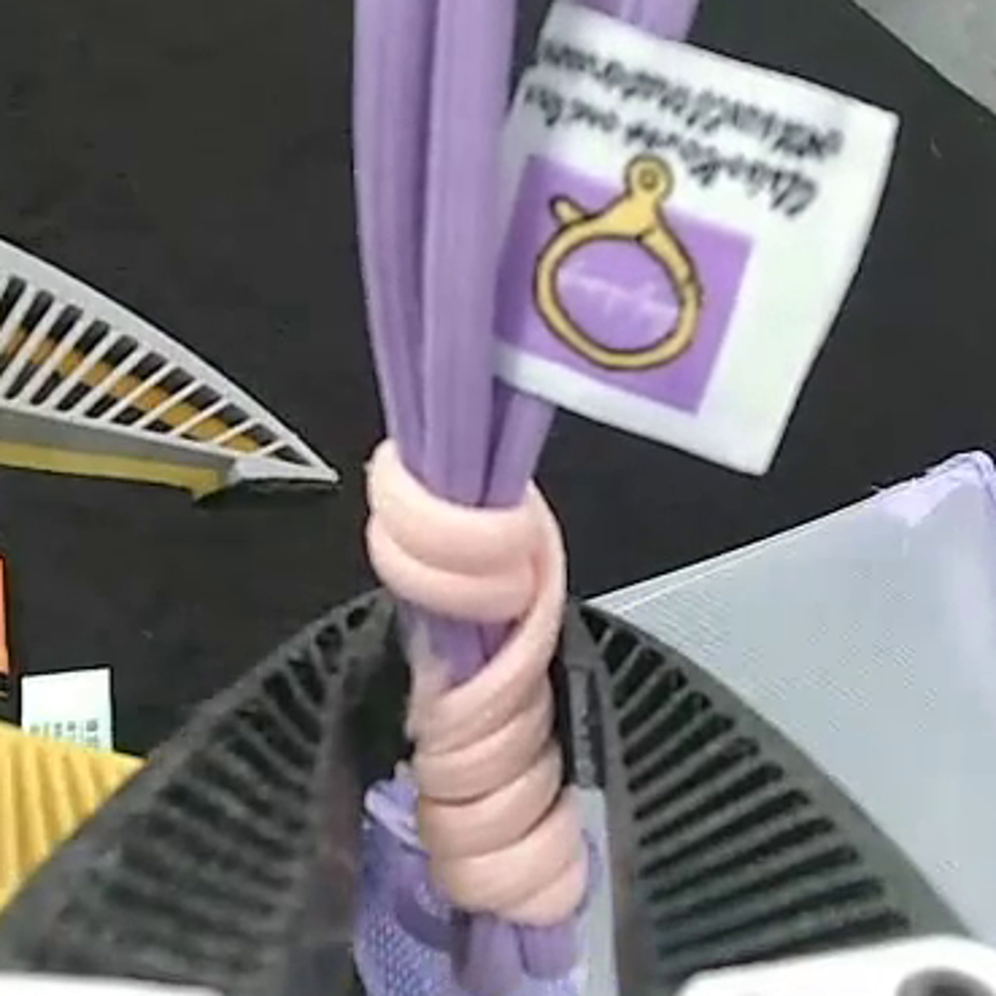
### Between the white tag at [692, 187] and the pink coil, which is at greater depth?
(A) the white tag
(B) the pink coil
B

### The white tag at [692, 187] — how wide is it in reality, in cm?
2.7 cm

